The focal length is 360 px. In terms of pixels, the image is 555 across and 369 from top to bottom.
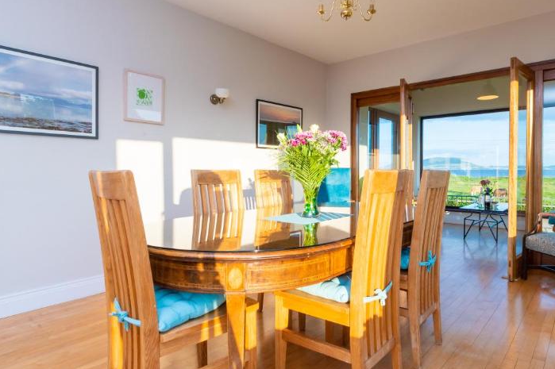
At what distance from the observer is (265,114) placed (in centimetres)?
467

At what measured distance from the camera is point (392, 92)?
4.86 m

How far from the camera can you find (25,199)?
9.75ft

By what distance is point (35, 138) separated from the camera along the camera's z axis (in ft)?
9.81

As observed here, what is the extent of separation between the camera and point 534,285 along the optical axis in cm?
318

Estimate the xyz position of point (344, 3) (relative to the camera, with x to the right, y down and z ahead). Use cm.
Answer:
(46, -122, 239)

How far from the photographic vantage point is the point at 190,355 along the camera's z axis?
7.28 ft

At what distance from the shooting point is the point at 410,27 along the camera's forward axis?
13.3 ft

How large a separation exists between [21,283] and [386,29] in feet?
14.0

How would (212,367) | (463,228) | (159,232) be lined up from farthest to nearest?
(463,228)
(159,232)
(212,367)

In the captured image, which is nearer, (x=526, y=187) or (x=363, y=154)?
(x=526, y=187)

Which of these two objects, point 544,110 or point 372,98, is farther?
point 372,98

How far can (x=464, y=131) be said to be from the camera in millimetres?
6743

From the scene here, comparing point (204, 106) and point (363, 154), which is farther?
point (363, 154)

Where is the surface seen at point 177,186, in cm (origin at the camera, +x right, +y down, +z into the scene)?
(-99, 2, 382)

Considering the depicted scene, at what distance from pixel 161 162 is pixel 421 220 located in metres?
2.68

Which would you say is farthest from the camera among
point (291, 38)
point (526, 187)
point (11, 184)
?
point (291, 38)

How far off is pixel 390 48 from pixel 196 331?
4.51 meters

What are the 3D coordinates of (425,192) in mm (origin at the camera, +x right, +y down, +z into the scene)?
(770, 40, 1807)

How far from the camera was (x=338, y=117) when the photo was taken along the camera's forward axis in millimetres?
5493

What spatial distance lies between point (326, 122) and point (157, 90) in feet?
9.03

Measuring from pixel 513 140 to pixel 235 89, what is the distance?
10.0ft

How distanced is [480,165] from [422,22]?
376cm
